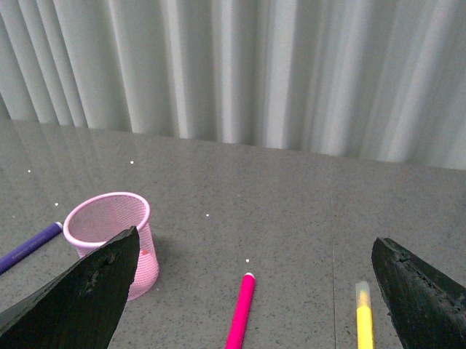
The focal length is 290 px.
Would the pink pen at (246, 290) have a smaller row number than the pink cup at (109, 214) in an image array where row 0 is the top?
no

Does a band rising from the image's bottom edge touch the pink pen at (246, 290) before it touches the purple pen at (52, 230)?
yes

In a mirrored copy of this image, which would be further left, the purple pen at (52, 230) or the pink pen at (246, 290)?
the pink pen

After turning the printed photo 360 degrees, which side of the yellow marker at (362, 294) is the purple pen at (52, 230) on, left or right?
left

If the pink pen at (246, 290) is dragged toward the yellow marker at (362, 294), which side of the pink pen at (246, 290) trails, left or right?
left

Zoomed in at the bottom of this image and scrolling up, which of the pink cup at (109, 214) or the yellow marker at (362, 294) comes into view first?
the yellow marker

